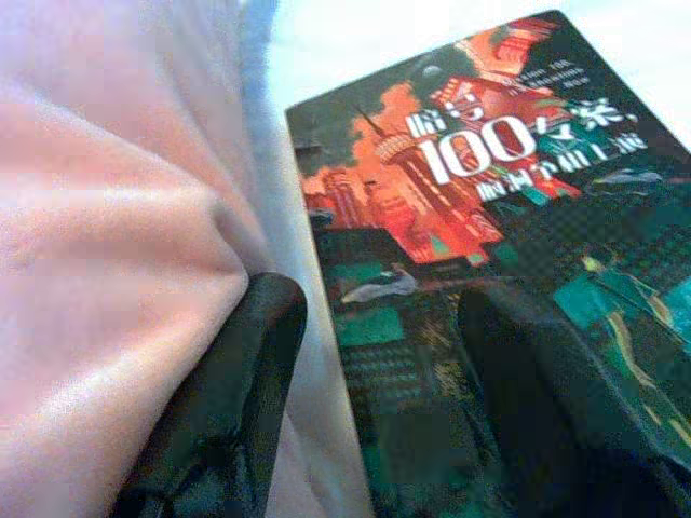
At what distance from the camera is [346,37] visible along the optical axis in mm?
220

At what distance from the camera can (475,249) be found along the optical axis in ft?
0.46

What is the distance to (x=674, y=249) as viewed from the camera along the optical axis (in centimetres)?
12.3

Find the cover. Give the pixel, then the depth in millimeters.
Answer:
(486, 195), 149 millimeters

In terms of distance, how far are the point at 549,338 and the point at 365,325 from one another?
7.2 centimetres

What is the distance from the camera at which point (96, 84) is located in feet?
0.27

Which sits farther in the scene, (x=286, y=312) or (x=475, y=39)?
(x=475, y=39)

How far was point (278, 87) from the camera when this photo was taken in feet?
0.69

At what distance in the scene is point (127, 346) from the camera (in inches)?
2.41

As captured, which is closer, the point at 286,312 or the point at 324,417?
the point at 286,312

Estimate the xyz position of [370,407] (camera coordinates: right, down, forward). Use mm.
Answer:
(6, 41, 121)

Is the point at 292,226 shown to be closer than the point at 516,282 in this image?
No

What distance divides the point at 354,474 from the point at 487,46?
176 millimetres

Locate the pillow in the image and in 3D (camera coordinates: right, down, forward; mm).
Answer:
[119, 247], at (-36, -2, 68)

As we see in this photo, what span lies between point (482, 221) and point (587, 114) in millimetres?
59

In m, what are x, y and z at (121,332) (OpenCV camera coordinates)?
(-0.033, 0.011, 0.062)

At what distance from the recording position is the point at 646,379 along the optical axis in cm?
10.7

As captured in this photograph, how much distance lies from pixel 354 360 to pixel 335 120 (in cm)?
10.8

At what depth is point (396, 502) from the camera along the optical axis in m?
0.11
